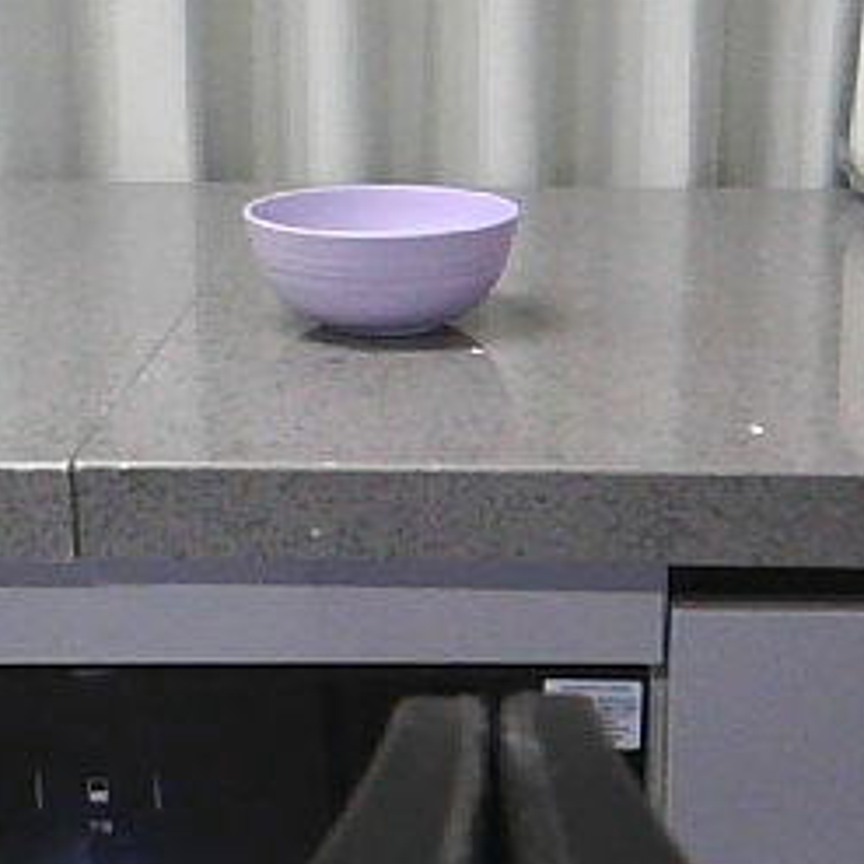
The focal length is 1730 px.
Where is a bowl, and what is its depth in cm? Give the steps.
Location: (386, 260)
Opposite edges: (260, 260), (505, 260)
Size in the image = 505 - 260 = 245 px
True size ≈ 11.3 cm
Distance from the camera = focal length * true size / size in the image = 1730 * 11.3 / 245 = 79.8 cm
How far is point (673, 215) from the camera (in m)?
1.141
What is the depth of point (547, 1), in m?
1.228
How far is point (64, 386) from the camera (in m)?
0.739
